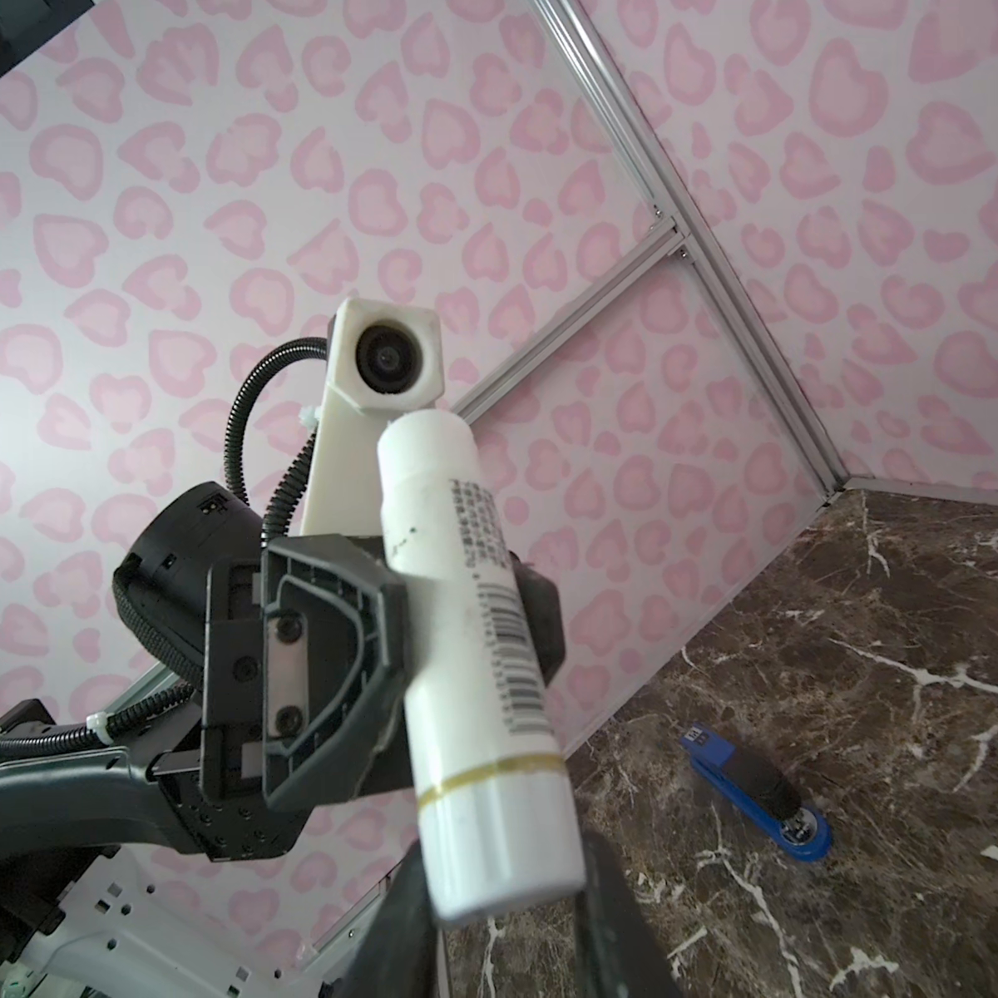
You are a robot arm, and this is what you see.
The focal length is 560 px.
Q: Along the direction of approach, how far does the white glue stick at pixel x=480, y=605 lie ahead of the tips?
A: Still 20 millimetres.
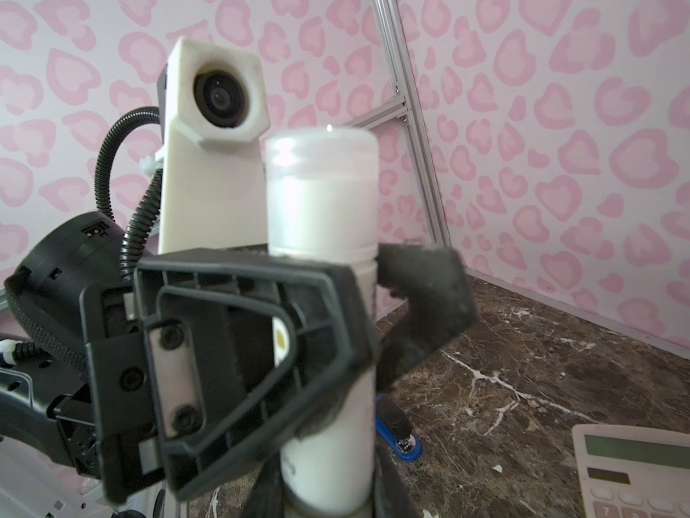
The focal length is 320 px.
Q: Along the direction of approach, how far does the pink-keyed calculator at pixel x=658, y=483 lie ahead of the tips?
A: Still 120 millimetres.
